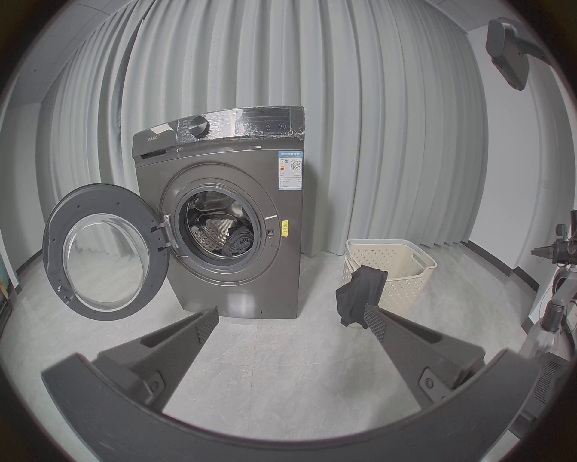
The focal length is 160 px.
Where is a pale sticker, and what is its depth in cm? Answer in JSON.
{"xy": [289, 159], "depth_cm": 41.2}
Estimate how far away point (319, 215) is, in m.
1.073
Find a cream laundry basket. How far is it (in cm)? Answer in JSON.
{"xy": [409, 267], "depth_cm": 66.2}
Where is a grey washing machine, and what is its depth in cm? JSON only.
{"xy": [217, 212], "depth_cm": 78.5}
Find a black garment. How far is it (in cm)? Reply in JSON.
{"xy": [365, 287], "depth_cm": 47.2}
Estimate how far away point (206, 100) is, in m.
0.759
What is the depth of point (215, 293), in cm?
60.9
